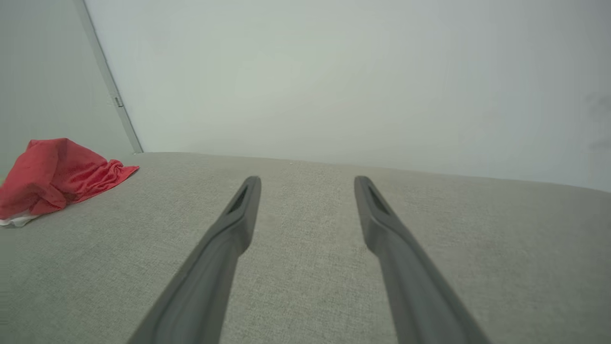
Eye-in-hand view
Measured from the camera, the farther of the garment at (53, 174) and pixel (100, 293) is the garment at (53, 174).
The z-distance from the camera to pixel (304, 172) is 44 centimetres.
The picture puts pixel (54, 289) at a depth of 24 centimetres.
